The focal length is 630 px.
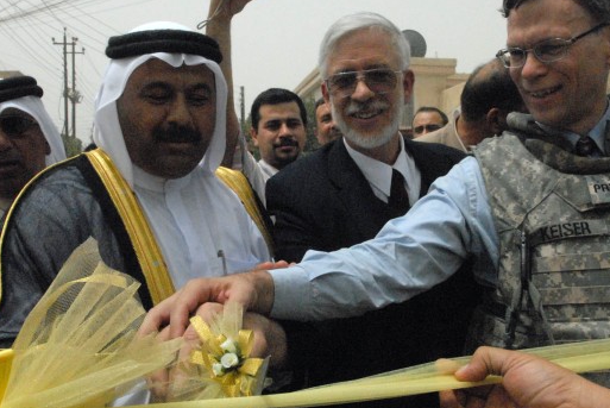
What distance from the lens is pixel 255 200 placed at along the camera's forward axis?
8.97 feet

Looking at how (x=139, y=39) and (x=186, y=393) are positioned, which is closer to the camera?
(x=186, y=393)

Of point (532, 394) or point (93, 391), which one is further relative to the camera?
point (532, 394)

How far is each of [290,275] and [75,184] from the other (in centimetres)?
79

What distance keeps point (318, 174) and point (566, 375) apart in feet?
4.63

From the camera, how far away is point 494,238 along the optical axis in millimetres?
1985

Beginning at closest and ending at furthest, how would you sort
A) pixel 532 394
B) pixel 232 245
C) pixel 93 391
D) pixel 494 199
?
pixel 93 391 < pixel 532 394 < pixel 494 199 < pixel 232 245

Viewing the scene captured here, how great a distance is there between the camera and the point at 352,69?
9.12 ft

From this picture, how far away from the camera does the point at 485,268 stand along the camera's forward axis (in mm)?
2076

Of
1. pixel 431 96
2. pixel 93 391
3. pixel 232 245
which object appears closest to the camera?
pixel 93 391

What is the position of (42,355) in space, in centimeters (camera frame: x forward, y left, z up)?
(120, 51, -29)

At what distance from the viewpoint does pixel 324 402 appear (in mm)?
1363

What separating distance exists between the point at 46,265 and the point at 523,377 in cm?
135

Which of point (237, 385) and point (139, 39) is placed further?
point (139, 39)

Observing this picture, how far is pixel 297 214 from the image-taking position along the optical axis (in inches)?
99.1

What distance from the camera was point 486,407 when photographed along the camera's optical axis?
1.60 metres

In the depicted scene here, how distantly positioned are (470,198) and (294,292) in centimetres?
65

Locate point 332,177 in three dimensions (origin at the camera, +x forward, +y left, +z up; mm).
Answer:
(2635, -115, 110)

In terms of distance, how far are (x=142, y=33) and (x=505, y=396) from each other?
5.62ft

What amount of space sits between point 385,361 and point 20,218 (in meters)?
1.37

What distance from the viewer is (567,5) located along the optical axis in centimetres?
198

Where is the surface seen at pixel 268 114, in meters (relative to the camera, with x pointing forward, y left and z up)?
(5.69, 0.34, 0.81)

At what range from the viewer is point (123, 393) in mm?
1315
